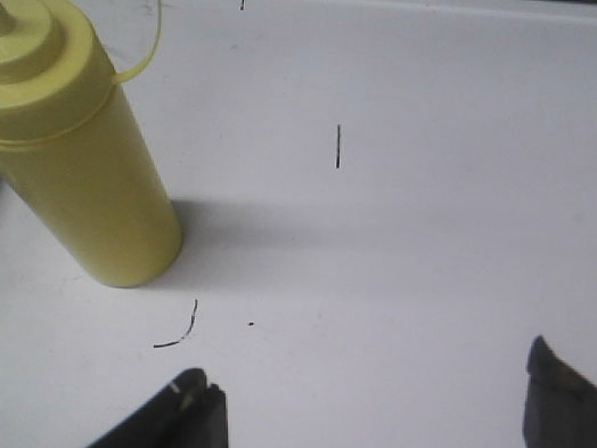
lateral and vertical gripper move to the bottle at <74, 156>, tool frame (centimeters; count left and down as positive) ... (12.0, -2.7)
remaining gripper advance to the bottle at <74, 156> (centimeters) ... 13.0
